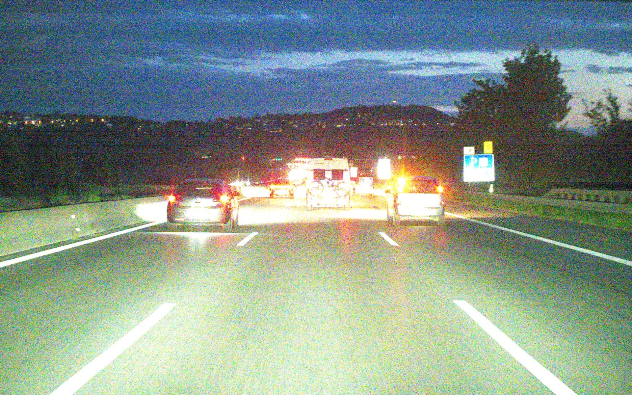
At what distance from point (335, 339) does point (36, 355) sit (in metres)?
2.83

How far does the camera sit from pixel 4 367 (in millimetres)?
8987

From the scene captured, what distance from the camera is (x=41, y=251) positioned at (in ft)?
73.7

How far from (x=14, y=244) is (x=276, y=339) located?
1179cm

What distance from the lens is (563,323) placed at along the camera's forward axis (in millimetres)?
12178

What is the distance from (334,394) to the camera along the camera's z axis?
8.04 m

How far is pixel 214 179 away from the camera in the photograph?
1203 inches

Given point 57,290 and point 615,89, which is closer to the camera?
point 57,290

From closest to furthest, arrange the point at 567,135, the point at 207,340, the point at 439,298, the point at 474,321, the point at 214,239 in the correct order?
1. the point at 207,340
2. the point at 474,321
3. the point at 439,298
4. the point at 214,239
5. the point at 567,135

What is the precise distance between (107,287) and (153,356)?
6.05m

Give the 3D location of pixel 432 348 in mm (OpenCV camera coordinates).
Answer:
(1075, 1398, 10220)

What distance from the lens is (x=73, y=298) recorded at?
14.0m

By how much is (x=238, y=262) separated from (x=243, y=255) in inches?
72.2

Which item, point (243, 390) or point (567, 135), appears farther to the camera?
point (567, 135)

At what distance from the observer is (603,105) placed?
65610 millimetres

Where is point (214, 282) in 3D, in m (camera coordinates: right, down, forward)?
(-1.44, 1.29, 16.40)

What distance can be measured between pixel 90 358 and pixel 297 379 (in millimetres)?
1950

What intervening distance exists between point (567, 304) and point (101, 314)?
18.7ft

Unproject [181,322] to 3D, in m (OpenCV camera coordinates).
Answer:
(-1.39, 1.35, 11.89)

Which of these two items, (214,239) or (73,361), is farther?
(214,239)

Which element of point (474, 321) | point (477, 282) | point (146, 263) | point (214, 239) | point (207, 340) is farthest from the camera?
point (214, 239)

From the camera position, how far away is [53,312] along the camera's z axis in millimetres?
12637

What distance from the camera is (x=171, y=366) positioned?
914cm
